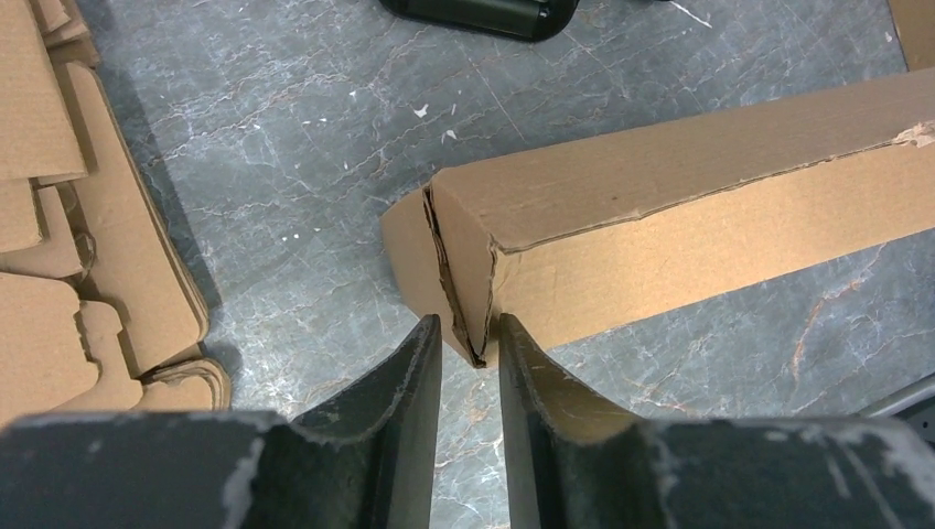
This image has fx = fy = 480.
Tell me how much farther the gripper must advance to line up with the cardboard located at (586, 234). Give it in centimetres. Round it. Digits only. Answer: 2
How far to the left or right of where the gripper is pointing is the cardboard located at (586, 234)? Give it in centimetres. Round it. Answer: 4 right
